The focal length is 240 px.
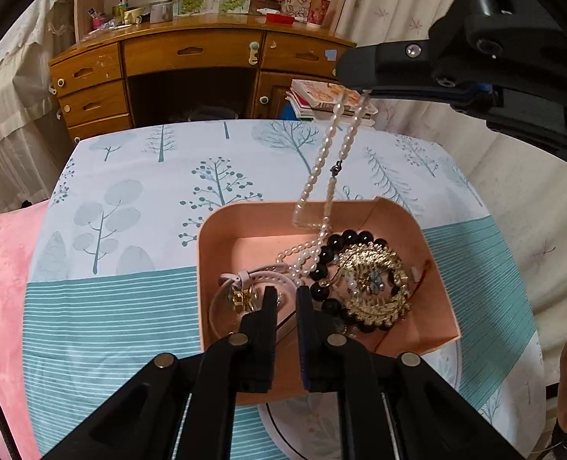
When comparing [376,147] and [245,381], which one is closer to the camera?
[245,381]

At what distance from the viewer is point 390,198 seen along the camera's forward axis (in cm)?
26.8

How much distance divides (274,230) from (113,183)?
0.601 ft

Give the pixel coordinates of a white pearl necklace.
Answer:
[346, 144]

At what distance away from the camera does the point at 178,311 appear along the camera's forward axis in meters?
0.16

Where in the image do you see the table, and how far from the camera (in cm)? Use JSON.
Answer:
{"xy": [128, 204], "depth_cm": 19.6}

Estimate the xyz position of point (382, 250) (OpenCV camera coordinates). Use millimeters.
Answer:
(84, 17, 190)

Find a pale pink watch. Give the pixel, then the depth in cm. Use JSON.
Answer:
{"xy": [264, 275], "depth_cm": 16.8}

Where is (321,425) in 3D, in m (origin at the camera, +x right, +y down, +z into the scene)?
(0.027, 0.139, 0.125)

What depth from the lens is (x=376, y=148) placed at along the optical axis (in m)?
0.33

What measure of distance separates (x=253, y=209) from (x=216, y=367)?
0.12m

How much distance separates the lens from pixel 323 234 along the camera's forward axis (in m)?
0.20

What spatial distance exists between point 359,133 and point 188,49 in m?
0.68

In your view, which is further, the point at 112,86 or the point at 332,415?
the point at 112,86

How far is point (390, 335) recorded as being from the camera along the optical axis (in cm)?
17.1

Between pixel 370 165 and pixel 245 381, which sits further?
pixel 370 165

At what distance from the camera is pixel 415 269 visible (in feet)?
0.60

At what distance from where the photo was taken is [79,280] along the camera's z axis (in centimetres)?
14.6

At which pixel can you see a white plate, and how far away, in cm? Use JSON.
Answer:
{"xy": [311, 436], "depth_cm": 12.0}

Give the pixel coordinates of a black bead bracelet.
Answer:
(322, 266)

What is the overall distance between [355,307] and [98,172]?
299 millimetres

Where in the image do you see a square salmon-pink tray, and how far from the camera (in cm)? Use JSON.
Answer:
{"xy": [402, 236], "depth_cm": 19.4}

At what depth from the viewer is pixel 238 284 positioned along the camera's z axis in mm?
159
